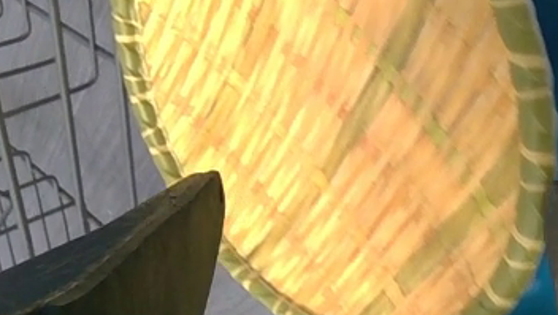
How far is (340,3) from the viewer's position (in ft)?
0.615

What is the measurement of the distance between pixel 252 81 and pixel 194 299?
0.108 metres

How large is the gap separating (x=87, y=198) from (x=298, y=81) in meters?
0.249

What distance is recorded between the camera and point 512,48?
137 mm

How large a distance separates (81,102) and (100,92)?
1.03 inches

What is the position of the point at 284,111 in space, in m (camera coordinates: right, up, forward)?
(0.002, 0.015, 0.226)

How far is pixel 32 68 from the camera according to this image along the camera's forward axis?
0.384 m

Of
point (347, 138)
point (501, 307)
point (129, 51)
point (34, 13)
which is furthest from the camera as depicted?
point (34, 13)

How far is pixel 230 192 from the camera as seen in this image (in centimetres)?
25.7

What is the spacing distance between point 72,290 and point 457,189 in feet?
0.361

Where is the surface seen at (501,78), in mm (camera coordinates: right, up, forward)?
(49, 18, 146)

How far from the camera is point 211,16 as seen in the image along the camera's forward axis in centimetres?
23.2

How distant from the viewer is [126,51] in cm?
26.1

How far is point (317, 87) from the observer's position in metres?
0.210

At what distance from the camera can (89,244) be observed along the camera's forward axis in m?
0.109

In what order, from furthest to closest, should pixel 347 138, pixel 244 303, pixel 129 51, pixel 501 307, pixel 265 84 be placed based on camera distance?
pixel 244 303, pixel 129 51, pixel 265 84, pixel 347 138, pixel 501 307

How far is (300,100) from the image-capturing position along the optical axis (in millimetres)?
218

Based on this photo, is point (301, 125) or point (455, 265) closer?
point (455, 265)

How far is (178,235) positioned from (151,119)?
0.149 metres

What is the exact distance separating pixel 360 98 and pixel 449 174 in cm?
3.7

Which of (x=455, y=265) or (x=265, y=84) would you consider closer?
(x=455, y=265)

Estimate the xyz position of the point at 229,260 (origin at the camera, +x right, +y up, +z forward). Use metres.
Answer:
(-0.017, -0.037, 0.260)

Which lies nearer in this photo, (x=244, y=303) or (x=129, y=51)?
(x=129, y=51)
